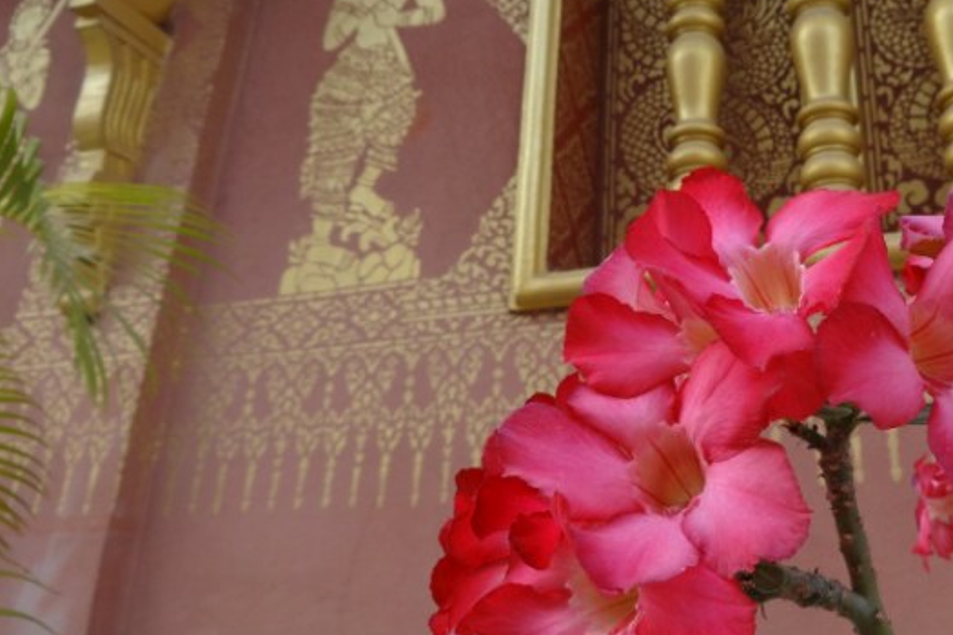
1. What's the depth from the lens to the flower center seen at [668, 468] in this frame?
15.6 inches
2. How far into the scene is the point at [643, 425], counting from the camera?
15.9 inches
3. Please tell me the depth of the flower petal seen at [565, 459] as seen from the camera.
15.7 inches
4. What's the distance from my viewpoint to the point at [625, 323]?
16.1 inches
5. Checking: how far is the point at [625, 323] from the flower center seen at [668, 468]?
1.4 inches
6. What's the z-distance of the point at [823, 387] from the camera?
14.8 inches
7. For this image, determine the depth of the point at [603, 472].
15.6 inches
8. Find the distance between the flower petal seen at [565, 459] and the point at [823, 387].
2.4 inches
